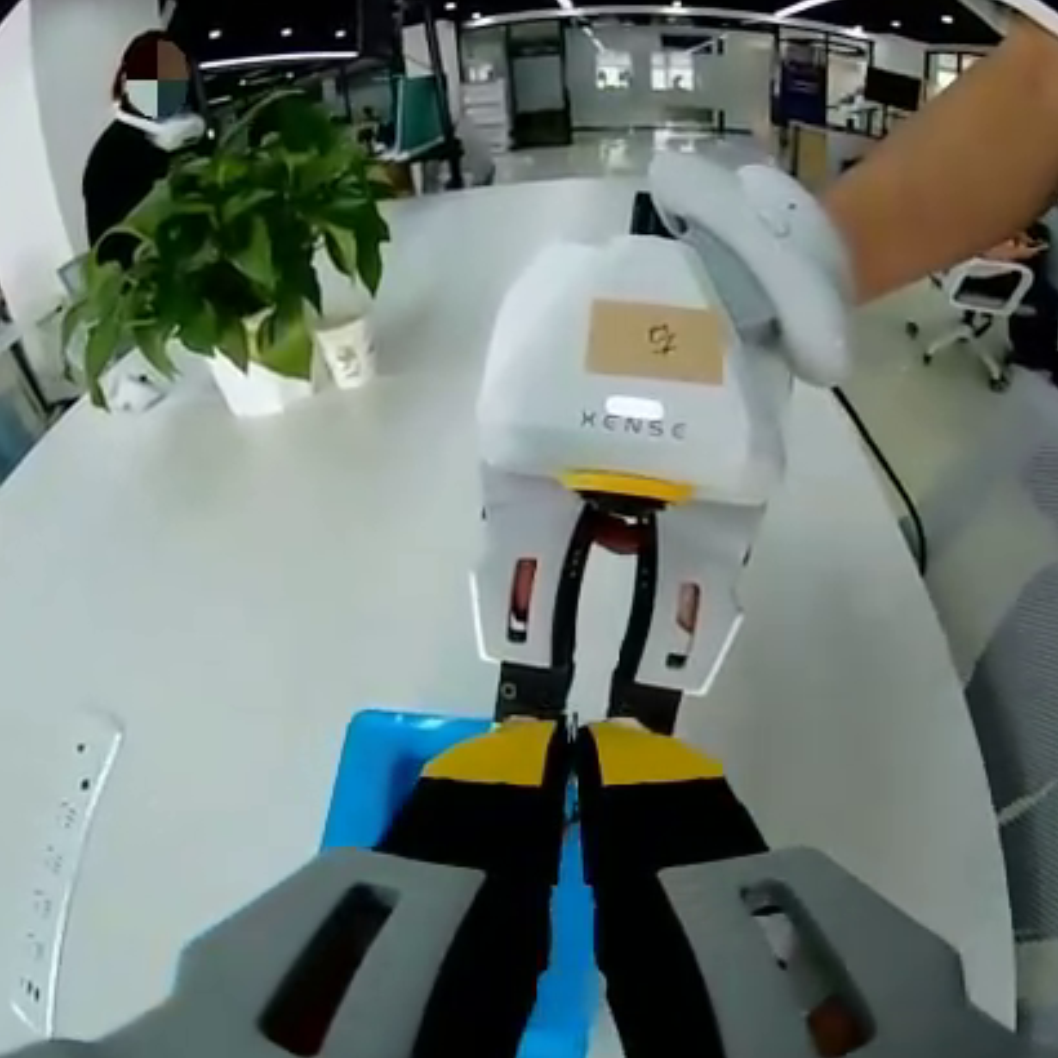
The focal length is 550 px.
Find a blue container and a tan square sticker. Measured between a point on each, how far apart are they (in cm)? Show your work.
Blue container: at (388, 752), depth: about 25.2 cm
Tan square sticker: at (641, 339), depth: about 9.9 cm
Offset across the image: about 20.3 cm
Depth offset = 25.2 - 9.9 = 15.3 cm
Straight-line distance = sqrt(offset across the image^2 + depth offset^2) = sqrt(20.3^2 + 15.3^2) = 25.4 cm
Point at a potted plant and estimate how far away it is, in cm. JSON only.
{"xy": [243, 292], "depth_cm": 43.5}
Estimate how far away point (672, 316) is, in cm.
9.9
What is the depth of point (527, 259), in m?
0.870
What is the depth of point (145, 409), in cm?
61.5
